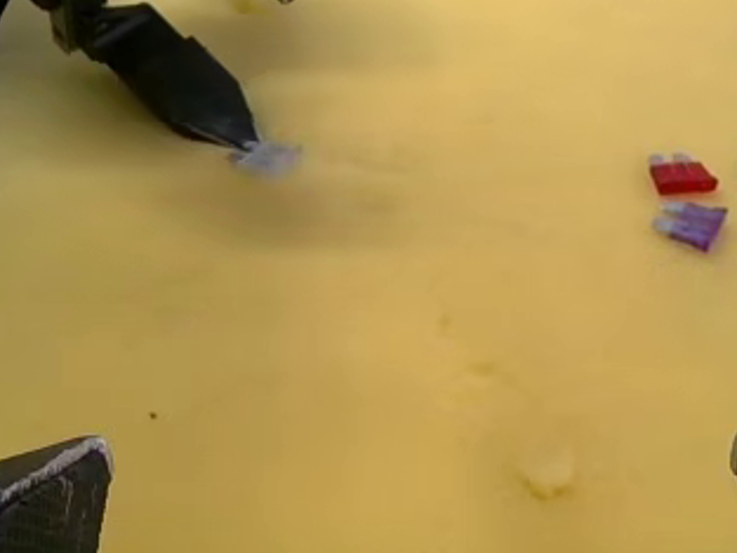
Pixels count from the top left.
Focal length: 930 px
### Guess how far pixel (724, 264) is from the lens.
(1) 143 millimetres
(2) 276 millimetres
(2) 276 millimetres

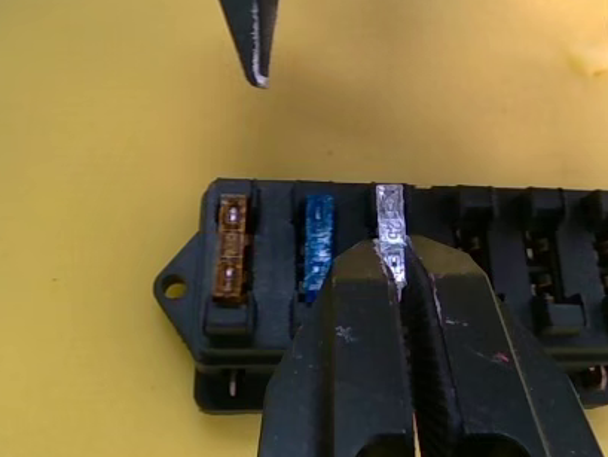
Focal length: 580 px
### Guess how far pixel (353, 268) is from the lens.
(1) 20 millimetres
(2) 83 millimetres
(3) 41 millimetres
(2) 83 millimetres

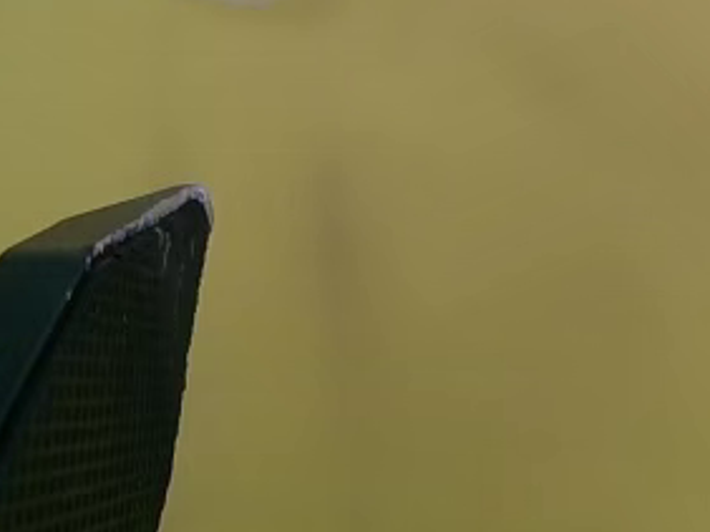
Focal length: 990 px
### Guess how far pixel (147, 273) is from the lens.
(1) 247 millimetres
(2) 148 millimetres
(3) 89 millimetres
(3) 89 millimetres

